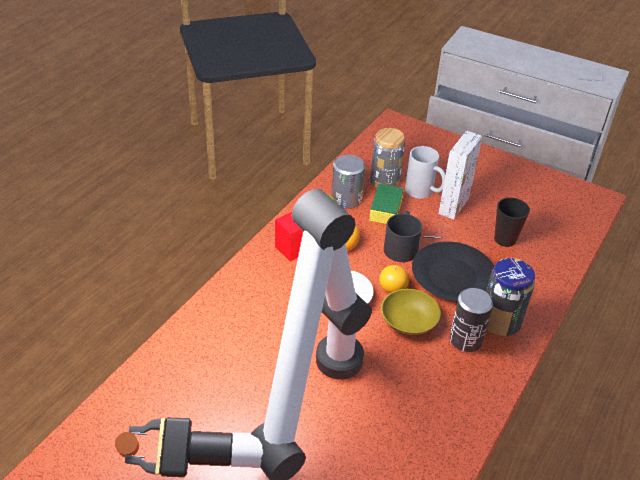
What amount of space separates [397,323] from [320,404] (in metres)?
0.25

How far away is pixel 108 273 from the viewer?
2.71 m

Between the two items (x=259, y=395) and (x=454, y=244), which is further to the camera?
(x=454, y=244)

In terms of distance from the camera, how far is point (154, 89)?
356.1cm

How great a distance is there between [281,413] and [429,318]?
474mm

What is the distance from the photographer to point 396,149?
6.120 feet

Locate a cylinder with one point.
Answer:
[127,444]

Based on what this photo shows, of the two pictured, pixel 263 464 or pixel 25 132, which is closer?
pixel 263 464

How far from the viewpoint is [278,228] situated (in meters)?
1.73

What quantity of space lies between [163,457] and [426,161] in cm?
99.0

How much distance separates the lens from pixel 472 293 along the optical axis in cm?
153.1

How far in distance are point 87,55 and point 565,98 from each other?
7.448 ft

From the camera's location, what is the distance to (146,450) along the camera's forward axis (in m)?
1.39

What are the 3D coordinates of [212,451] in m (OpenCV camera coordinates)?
(-0.171, 0.336, 1.270)

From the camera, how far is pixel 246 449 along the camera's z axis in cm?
127.6

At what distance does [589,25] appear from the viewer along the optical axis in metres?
4.17

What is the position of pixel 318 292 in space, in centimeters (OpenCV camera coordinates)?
(-0.2, 8.2, 125.0)

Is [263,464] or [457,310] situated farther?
[457,310]

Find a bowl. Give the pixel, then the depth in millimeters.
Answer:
[410, 311], 1651 millimeters
